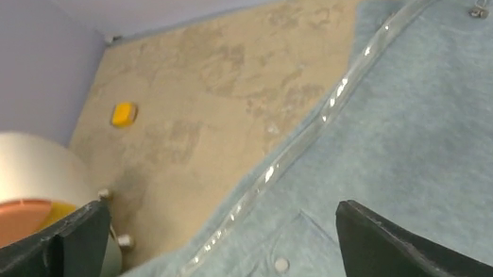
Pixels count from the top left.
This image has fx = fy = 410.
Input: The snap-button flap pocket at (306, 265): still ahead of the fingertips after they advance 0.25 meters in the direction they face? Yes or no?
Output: no
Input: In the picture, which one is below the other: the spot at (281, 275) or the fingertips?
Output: the spot at (281, 275)
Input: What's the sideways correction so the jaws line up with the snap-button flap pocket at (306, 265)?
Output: right by 3.3 inches
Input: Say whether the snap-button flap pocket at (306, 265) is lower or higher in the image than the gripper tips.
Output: lower
